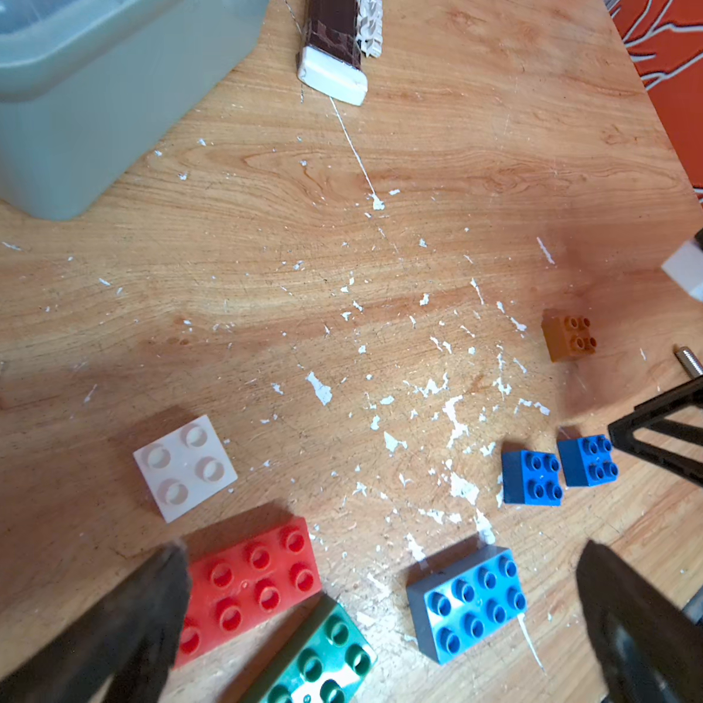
In the wrist camera's image, what's the vertical gap between the red brick at pixel (x=249, y=588) and the gripper's pointing direction, in centimetres?
Answer: down by 8.0 cm
How much left-right adjustment before the fingers are lined up with the red brick at pixel (x=249, y=588), in centimetres?
Answer: left by 5.6 cm
How far is it, along the gripper's heading, from the fingertips to the red brick at pixel (x=249, y=588), in centimetres?
Answer: approximately 4.5 cm
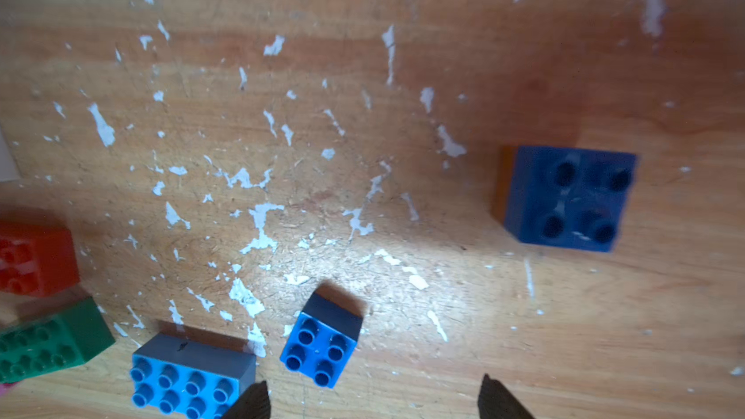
How much left-right adjustment before the fingers are lined up with the green brick, in centimetres?
Answer: left by 18.8 cm
How far is it, along the gripper's heading, from the fingertips to the green brick, in centimetres?
Answer: approximately 6.0 cm
